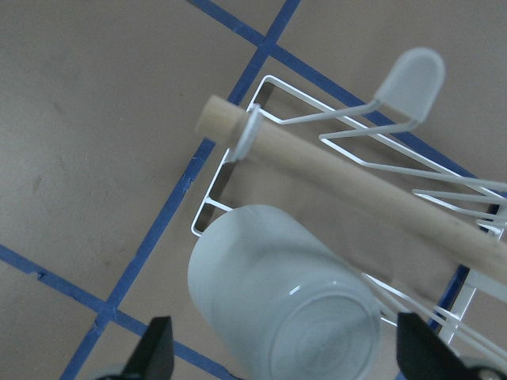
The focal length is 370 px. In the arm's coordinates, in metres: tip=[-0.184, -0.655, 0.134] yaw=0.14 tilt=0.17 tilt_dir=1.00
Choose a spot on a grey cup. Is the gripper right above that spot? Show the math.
Grey cup: pixel (285, 301)
Going straight down, the gripper lands at: (282, 322)
Offset right in the picture ~ -0.004 m
Offset up in the picture ~ 0.017 m
Picture right, in the arm's axes = (cos(yaw), sin(yaw)) = (cos(0.14), sin(0.14)) = (0.990, 0.140)
Picture up, in the arm's axes = (-sin(yaw), cos(yaw)) = (-0.140, 0.990)
Move = offset right * picture right + offset up * picture up = -0.004 * (0.990, 0.140) + 0.017 * (-0.140, 0.990) = (-0.006, 0.016) m
Target = tip + move = (-0.184, -0.655) + (-0.006, 0.016) = (-0.190, -0.639) m
Length of the move = sqrt((-0.006)**2 + 0.016**2) = 0.017 m
Lined up (within 0.02 m)? 0.017 < 0.02, so yes
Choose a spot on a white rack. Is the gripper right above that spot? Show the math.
White rack: pixel (411, 78)
Going straight down, the gripper lands at: (282, 322)
Offset right in the picture ~ 0.043 m
Offset up in the picture ~ 0.096 m
Picture right, in the arm's axes = (cos(yaw), sin(yaw)) = (cos(0.14), sin(0.14)) = (0.990, 0.140)
Picture up, in the arm's axes = (-sin(yaw), cos(yaw)) = (-0.140, 0.990)
Move = offset right * picture right + offset up * picture up = 0.043 * (0.990, 0.140) + 0.096 * (-0.140, 0.990) = (0.029, 0.101) m
Target = tip + move = (-0.184, -0.655) + (0.029, 0.101) = (-0.155, -0.554) m
Length of the move = sqrt(0.029**2 + 0.101**2) = 0.105 m
Lined up (within 0.02 m)? 0.105 >= 0.02, so no
